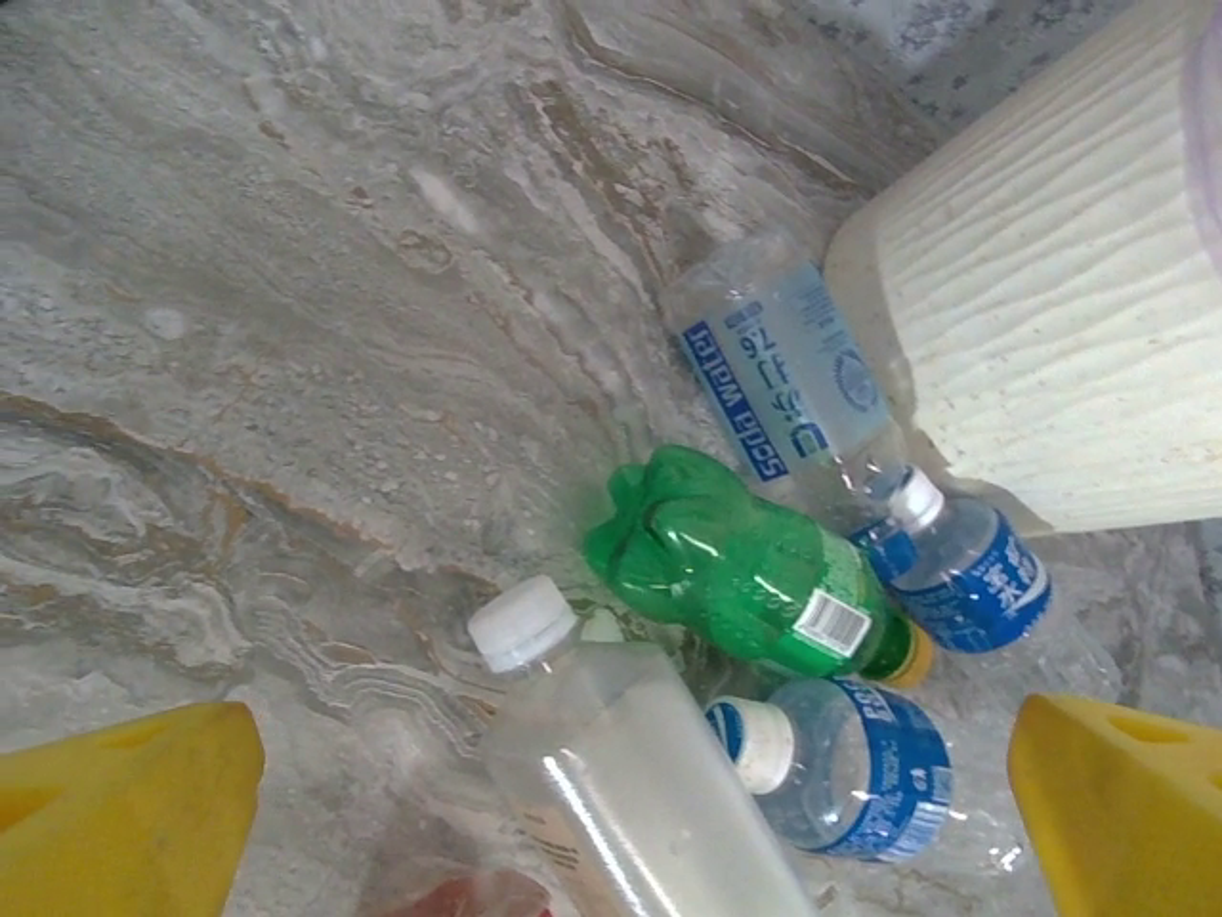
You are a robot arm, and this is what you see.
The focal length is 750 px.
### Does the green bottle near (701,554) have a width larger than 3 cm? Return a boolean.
true

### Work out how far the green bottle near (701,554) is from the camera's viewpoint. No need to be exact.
25 cm

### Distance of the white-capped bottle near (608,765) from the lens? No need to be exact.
21 cm

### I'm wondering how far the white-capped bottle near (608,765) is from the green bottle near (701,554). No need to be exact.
7 cm

